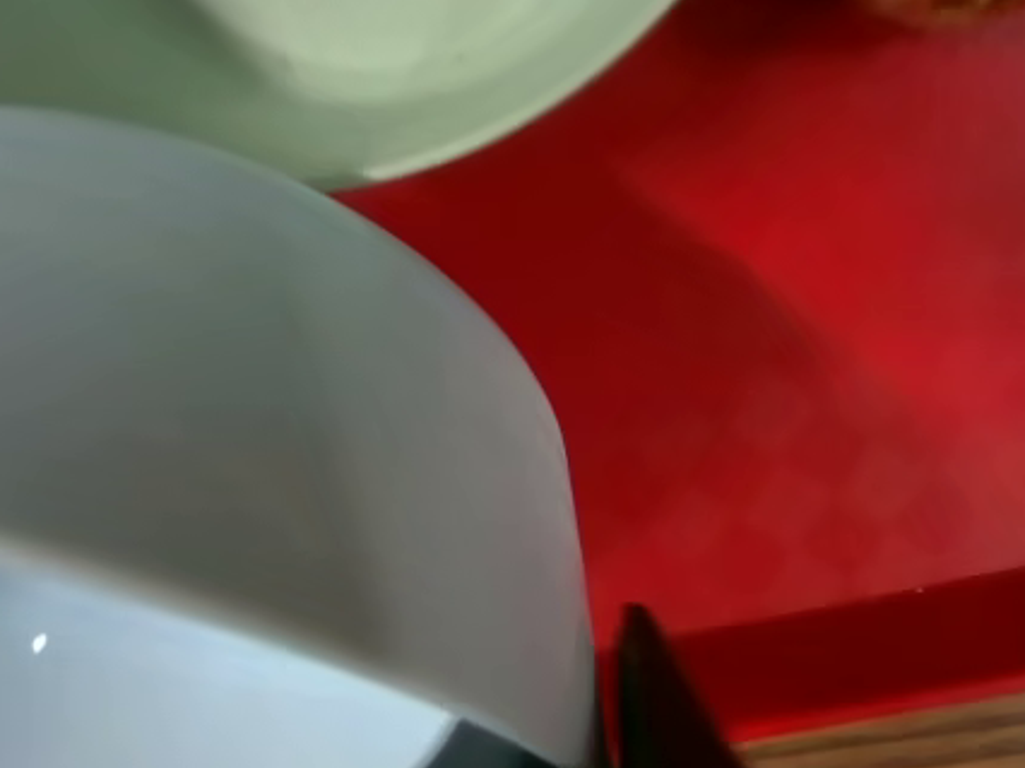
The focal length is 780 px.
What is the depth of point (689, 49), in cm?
12.5
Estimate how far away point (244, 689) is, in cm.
14.3
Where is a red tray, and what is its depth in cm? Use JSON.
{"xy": [917, 285], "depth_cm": 13.4}
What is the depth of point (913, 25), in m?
0.123
